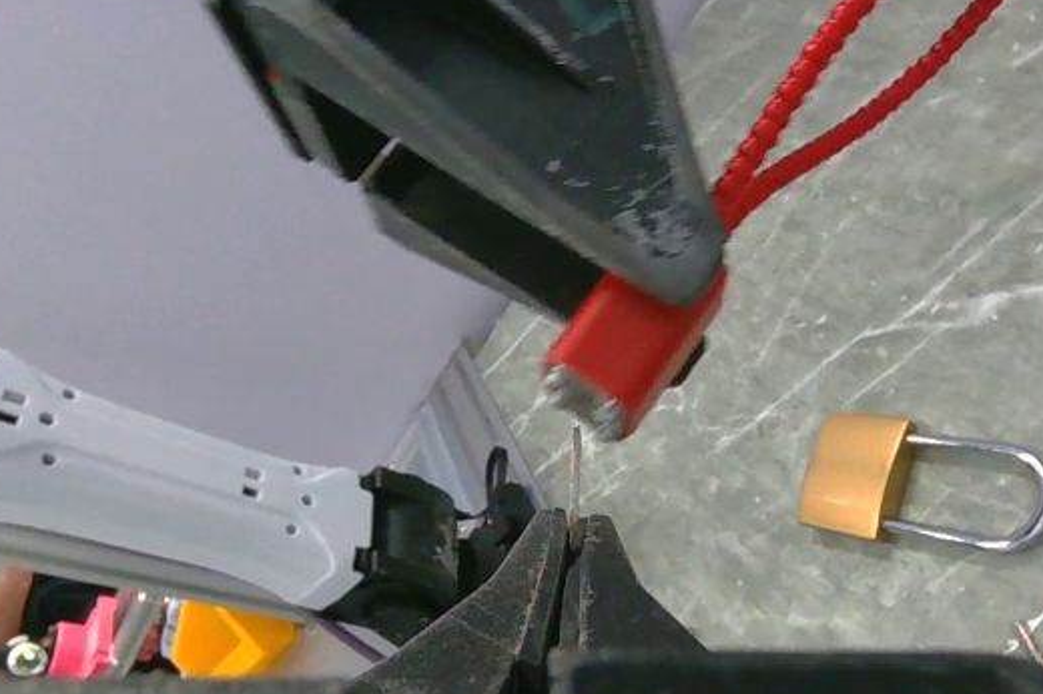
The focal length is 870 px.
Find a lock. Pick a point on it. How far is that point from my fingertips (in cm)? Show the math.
Where the fingertips would meet: pixel (577, 532), depth ≈ 14.9 cm
Lock: pixel (869, 446), depth ≈ 40.0 cm
Forward = object depth − fingertip depth = 40.0 − 14.9 = 25.1 cm
Right of the fingertips ≈ 12.4 cm
Down from the fingertips ≈ -0.8 cm
Straight-line distance = √(forward² + right² + down²) = √(25.1² + 12.4² + (-0.8)²) = 28.0 cm
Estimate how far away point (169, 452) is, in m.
0.407
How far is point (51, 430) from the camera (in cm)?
37.2
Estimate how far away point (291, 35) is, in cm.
13.2
